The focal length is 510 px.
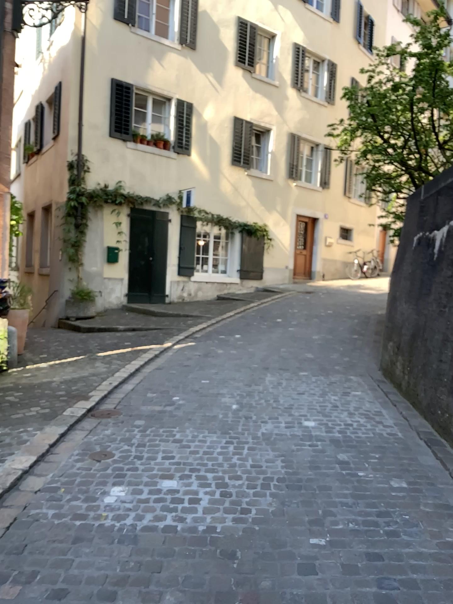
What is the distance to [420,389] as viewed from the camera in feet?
15.1

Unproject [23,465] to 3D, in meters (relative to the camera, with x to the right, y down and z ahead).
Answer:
(-1.28, 1.03, 3.18)

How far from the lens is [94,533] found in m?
2.50

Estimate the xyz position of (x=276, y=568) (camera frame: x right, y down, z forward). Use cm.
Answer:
(22, 119, 225)

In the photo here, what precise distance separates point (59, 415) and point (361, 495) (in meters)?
2.53

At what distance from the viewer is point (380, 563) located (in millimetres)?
2295

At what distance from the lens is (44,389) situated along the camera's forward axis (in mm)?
4902

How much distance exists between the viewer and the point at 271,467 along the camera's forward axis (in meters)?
3.31

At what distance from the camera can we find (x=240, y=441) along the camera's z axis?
377 cm

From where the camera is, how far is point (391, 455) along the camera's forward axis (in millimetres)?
3541

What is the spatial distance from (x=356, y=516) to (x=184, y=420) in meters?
1.88

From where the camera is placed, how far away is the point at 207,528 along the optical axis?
256 centimetres

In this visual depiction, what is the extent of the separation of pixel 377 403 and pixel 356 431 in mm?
856

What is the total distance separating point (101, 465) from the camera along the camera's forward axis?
3303 millimetres

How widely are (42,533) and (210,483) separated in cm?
98

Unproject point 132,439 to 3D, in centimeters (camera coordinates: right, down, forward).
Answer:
(-71, 103, 378)
